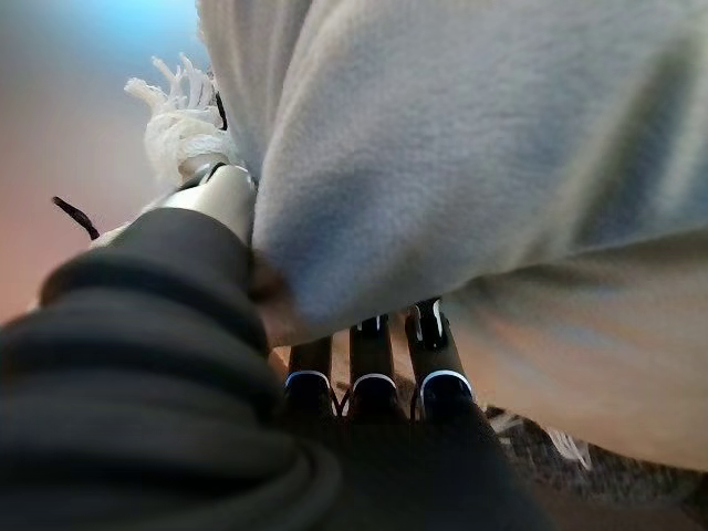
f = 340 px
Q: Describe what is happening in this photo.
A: A black robotic hand with metallic details is gripping a piece of soft, greyish fabric that fills much of the upper right. Pale fringe or tassels show at the upper left and near the bottom right. The background at the left is a blur of blue and pinkish tones.
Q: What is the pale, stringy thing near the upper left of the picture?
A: A white tassel or fringe
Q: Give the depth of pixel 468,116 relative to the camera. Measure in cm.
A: 6.8 centimeters
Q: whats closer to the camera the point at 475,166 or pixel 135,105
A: the point at 475,166
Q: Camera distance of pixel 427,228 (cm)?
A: 7.3 centimeters
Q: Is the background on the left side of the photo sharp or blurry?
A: It is very blurry, with no clear details visible.
